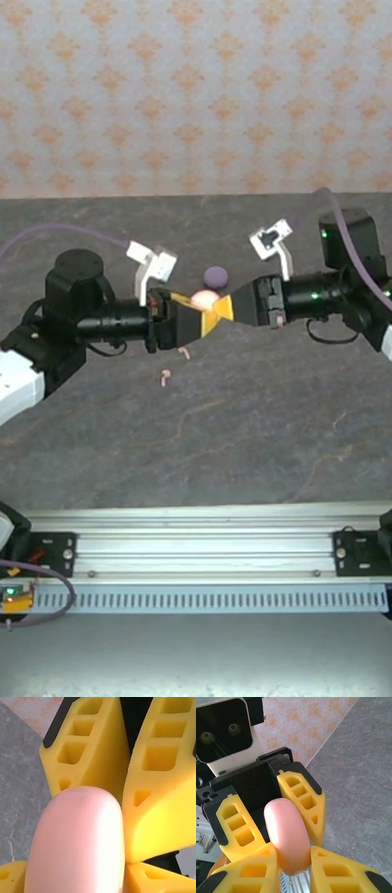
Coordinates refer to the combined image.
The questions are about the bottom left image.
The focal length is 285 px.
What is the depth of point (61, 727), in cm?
11.8
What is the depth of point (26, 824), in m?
0.489
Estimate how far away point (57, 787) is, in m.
0.101
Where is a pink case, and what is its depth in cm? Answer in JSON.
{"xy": [76, 869], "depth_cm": 6.5}
